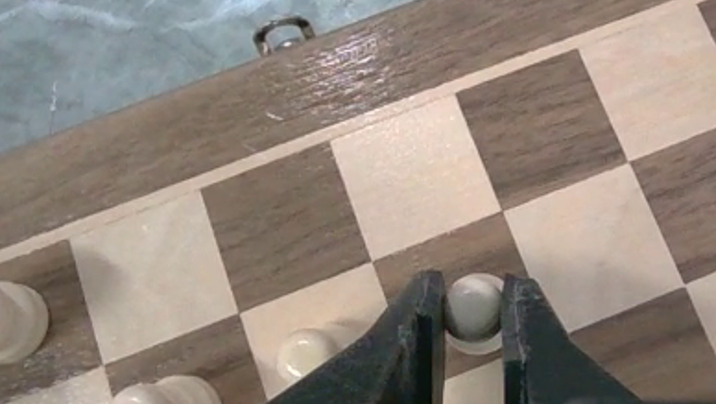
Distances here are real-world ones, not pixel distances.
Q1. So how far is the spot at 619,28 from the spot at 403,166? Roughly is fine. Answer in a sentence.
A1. The actual distance between the spot at 619,28 and the spot at 403,166 is close to 60 millimetres.

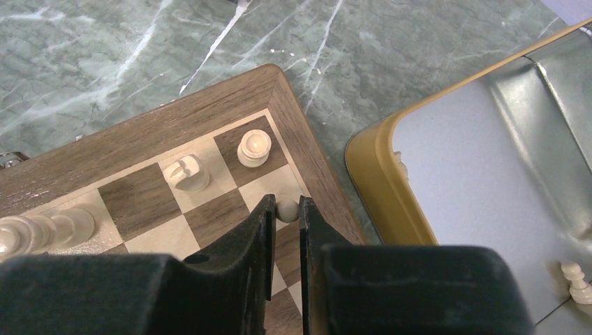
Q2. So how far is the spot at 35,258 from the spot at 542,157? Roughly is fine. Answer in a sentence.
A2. The actual distance between the spot at 35,258 and the spot at 542,157 is close to 296 millimetres.

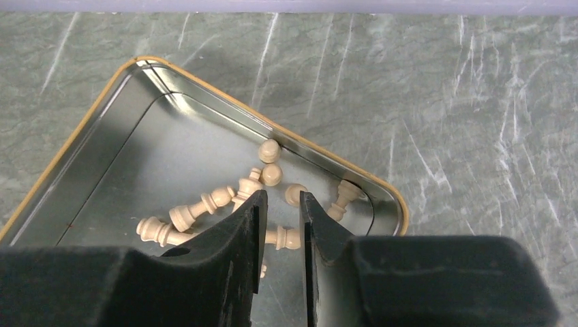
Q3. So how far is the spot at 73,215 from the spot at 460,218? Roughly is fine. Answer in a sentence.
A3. The actual distance between the spot at 73,215 and the spot at 460,218 is close to 276 millimetres.

